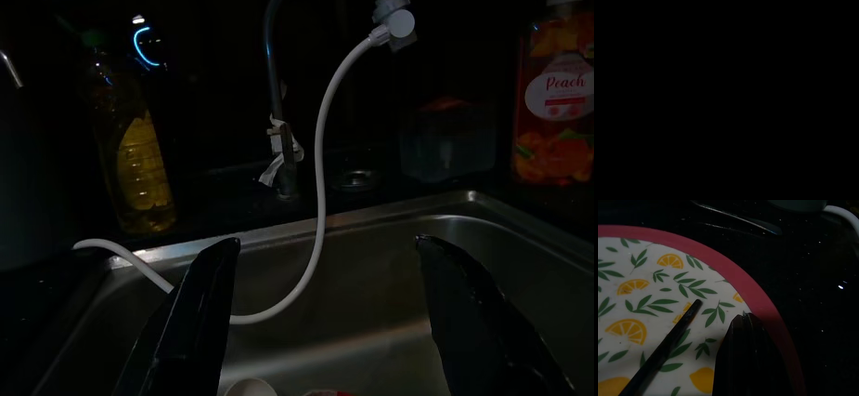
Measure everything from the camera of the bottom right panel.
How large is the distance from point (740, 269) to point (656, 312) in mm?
70

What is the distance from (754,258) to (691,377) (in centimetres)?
13.1

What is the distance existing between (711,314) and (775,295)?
0.221ft

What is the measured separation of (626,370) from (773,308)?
0.321ft

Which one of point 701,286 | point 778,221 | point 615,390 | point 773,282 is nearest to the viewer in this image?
point 615,390

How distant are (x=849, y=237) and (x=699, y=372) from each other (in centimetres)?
28.7

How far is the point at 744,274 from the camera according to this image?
0.130 metres

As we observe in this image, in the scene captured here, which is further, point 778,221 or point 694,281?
point 778,221

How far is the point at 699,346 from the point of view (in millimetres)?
102

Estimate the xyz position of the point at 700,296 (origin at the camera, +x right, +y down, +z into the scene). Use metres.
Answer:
(-0.022, -0.001, 0.121)

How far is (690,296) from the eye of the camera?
0.121 m

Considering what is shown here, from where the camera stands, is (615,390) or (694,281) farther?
(694,281)

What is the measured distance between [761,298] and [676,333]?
0.063 metres

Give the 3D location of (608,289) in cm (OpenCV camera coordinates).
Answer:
(-8.5, -0.6, 11.5)

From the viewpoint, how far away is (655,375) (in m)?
0.091

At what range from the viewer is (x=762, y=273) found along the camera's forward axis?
16.7cm

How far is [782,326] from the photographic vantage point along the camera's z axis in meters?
0.110

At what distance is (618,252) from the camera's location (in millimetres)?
129

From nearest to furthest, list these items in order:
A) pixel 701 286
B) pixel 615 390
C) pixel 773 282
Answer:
pixel 615 390
pixel 701 286
pixel 773 282

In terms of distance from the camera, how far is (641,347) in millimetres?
98

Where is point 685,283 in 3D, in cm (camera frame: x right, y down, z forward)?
(-3.4, -1.0, 12.6)

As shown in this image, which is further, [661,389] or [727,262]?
[727,262]

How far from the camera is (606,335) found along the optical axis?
0.326 ft
